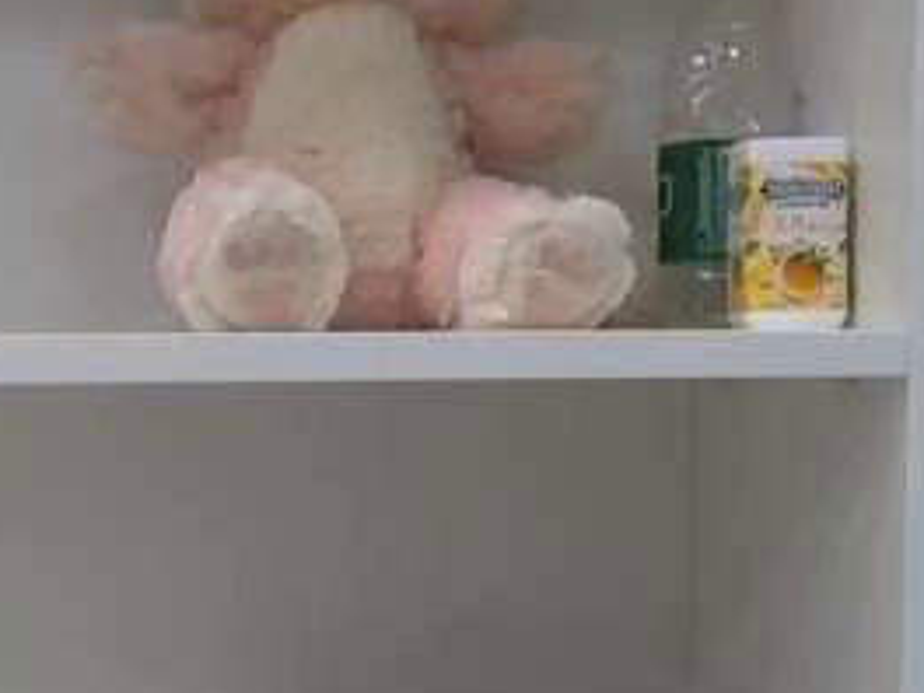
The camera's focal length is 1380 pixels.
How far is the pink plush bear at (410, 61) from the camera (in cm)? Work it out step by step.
Actual size ≈ 24.1 cm
Opposite edges: (85, 61), (603, 61)
Size in the image = 603 - 85 = 518 px
Depth = focal length × actual size / size in the image = 1380 × 24.1 / 518 = 64.2 cm
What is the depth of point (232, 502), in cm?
75.8
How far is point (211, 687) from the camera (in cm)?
76.4
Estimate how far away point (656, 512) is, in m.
0.776
